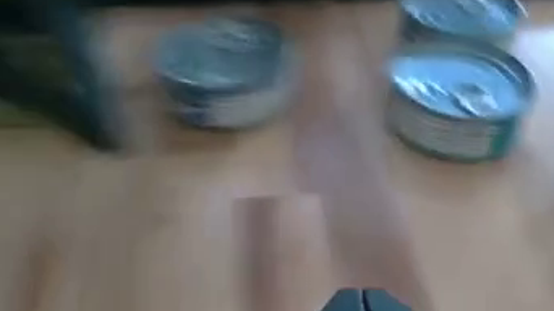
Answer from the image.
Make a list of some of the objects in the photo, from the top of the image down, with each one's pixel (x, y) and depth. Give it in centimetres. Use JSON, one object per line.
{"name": "metal tin can", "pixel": [234, 73], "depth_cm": 31.2}
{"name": "metal tin can", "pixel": [449, 99], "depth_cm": 30.4}

